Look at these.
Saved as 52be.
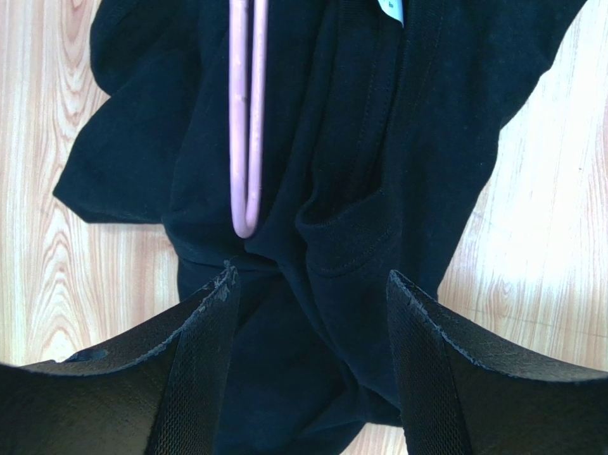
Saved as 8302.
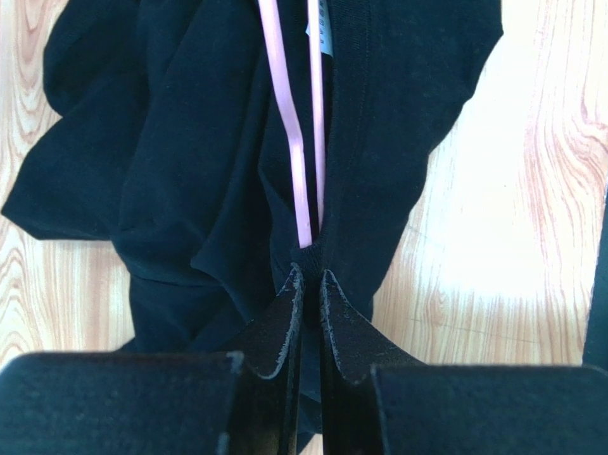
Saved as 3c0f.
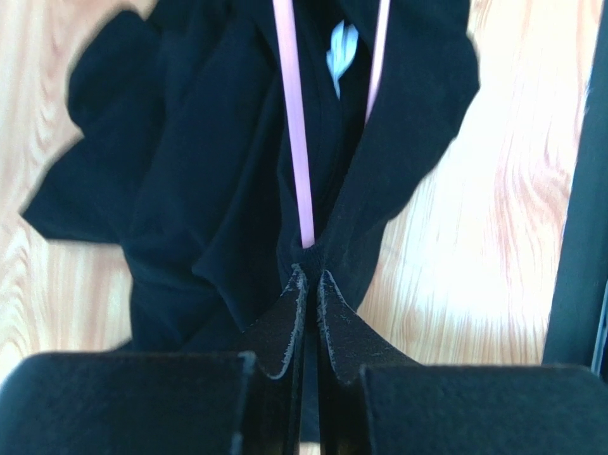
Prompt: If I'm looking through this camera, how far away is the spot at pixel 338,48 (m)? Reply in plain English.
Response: Maybe 0.195 m.

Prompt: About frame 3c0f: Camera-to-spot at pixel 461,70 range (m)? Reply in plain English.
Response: The camera is 0.232 m from the spot at pixel 461,70.

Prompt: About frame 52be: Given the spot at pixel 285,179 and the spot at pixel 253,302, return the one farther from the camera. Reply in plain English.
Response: The spot at pixel 253,302 sits farther back.

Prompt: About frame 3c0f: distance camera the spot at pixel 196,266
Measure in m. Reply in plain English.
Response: Close to 0.207 m.

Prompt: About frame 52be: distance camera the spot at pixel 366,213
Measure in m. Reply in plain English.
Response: It's roughly 0.148 m from the lens.

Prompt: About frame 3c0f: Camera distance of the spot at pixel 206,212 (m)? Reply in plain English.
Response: Depth: 0.214 m.

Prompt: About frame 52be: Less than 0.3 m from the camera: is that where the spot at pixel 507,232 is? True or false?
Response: true

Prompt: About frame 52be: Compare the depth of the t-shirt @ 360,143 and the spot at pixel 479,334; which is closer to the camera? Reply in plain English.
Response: Looks like the spot at pixel 479,334.

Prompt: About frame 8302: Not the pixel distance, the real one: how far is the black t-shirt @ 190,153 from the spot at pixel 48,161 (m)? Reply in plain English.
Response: About 0.088 m, straight-line.

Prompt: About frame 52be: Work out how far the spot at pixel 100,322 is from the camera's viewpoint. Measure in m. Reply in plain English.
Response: 0.297 m.

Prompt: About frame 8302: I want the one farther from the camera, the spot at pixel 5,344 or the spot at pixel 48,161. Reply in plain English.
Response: My answer is the spot at pixel 5,344.

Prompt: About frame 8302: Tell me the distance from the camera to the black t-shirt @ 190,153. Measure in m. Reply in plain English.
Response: 0.198 m, roughly.

